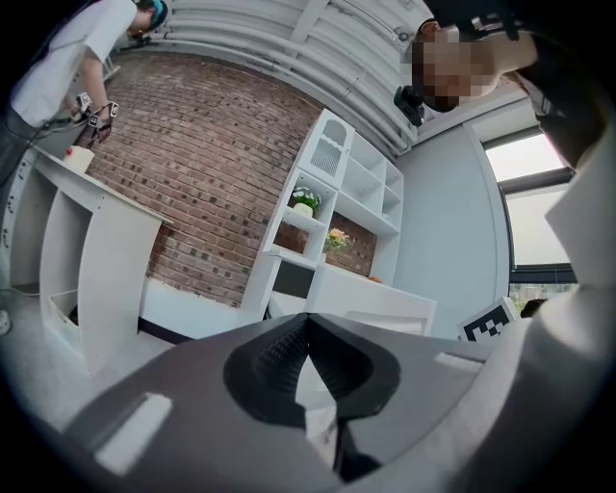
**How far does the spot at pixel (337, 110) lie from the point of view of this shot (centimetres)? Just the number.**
138.5

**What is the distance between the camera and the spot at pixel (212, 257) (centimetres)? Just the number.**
81.8

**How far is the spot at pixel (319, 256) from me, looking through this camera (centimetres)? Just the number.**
78.1

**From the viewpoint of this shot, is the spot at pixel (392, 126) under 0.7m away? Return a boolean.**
false

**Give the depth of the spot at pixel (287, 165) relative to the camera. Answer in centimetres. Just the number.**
107.4

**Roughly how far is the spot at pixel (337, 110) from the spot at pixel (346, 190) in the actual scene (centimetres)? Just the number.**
117.4

